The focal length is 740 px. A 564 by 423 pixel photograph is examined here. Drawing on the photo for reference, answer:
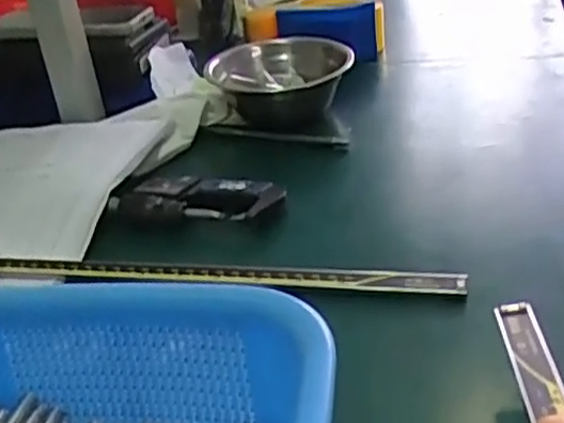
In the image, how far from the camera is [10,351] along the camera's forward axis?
13.55 inches

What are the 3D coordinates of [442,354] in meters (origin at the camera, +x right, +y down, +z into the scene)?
(0.087, 0.077, 0.399)

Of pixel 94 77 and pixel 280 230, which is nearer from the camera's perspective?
pixel 280 230

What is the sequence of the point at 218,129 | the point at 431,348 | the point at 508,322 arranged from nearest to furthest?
the point at 508,322, the point at 431,348, the point at 218,129

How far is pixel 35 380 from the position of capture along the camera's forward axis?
350mm

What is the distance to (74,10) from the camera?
0.588 metres

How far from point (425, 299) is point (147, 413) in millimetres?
160

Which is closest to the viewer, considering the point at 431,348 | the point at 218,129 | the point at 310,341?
the point at 310,341

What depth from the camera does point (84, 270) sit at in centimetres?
46.6

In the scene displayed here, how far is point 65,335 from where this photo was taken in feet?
1.107

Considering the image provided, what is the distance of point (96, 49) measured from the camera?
0.626 metres

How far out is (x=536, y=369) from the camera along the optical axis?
29.9 cm

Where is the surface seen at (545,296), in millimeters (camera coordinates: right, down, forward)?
(147, 48, 413)

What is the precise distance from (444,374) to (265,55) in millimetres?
351

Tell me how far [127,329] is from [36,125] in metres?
0.365

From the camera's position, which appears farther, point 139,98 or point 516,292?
point 139,98

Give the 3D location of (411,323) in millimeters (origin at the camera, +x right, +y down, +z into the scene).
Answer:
(71, 61, 402)

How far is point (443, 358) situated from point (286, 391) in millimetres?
119

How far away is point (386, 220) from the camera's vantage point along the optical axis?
1.660 ft

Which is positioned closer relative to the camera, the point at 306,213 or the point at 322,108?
the point at 306,213

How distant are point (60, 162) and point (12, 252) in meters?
0.093

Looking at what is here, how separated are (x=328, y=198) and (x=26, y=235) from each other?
0.210 metres

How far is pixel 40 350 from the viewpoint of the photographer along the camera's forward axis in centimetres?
34.4
